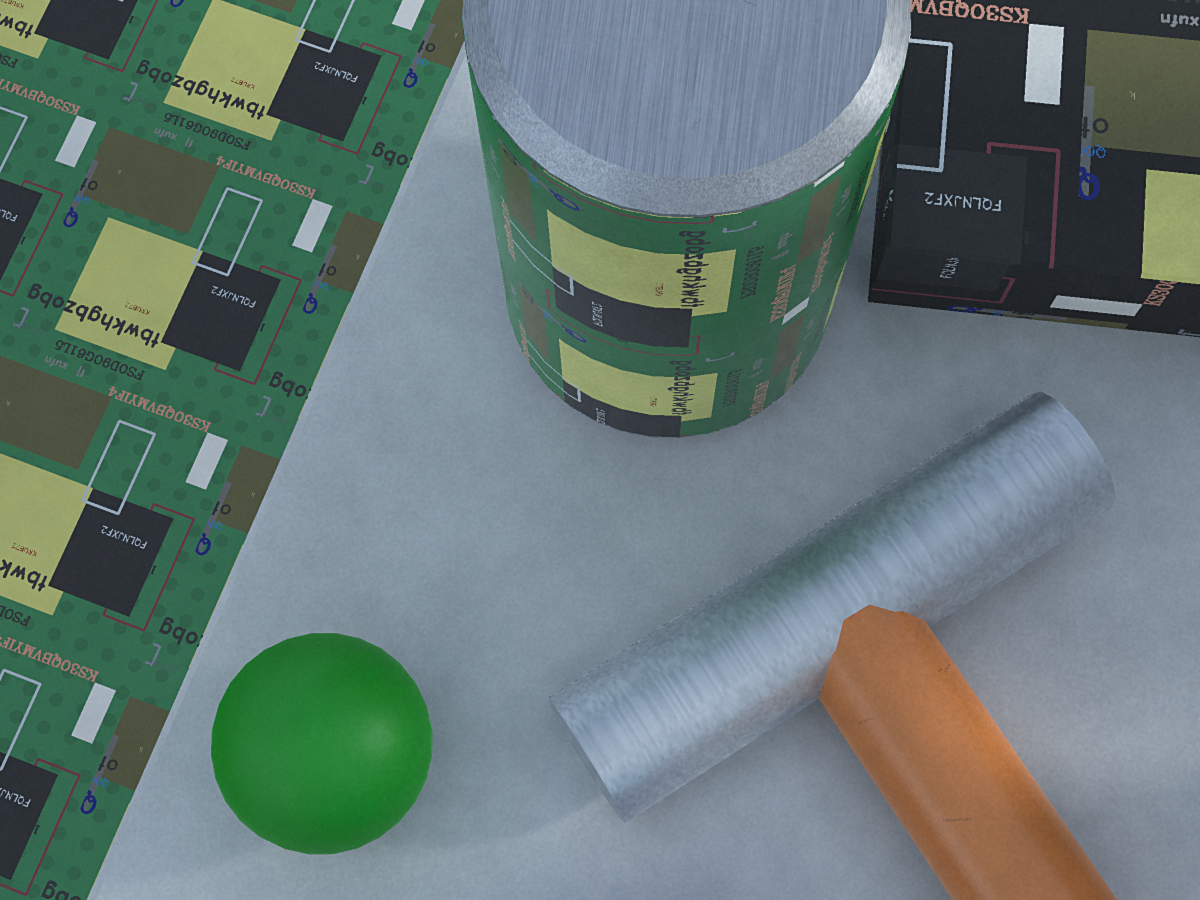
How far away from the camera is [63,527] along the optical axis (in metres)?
1.324

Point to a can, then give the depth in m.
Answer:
[678, 190], 0.283 m

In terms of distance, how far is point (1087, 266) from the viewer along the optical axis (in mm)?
376

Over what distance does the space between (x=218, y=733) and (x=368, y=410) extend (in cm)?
7.8

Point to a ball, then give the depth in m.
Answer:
[321, 743], 0.343 m

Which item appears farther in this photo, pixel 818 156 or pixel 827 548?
pixel 827 548

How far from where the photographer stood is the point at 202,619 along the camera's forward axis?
1306mm

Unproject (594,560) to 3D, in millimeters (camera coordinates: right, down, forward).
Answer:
(-1, 22, 392)

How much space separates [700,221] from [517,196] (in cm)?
3.6

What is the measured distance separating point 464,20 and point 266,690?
0.408 ft

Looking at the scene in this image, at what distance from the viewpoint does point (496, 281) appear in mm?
408

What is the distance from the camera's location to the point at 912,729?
357 millimetres

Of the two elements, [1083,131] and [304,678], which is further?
[1083,131]

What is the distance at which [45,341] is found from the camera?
136.0 centimetres

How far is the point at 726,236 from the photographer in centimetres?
29.4

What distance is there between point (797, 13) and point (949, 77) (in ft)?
0.348

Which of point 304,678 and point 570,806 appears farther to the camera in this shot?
point 570,806

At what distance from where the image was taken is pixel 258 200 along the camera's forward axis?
1.386 metres

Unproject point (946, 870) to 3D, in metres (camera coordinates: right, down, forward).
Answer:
(0.062, 0.075, 0.357)
